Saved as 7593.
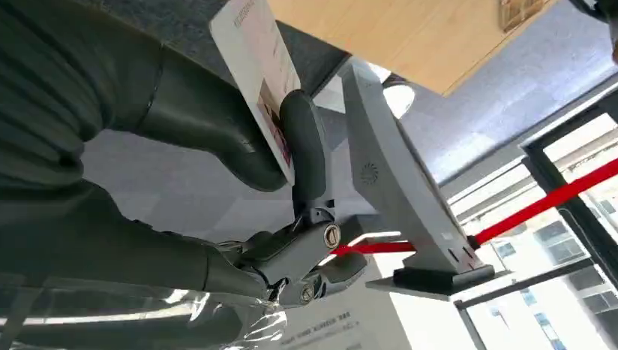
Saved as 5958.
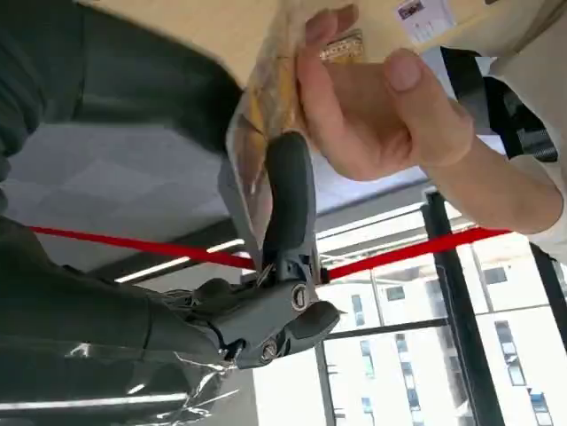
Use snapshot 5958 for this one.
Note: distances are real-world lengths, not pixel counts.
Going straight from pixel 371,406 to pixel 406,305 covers 0.94 m.
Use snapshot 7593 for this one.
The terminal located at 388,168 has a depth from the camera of 1.29 m.
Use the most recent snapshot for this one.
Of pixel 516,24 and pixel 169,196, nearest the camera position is pixel 516,24.
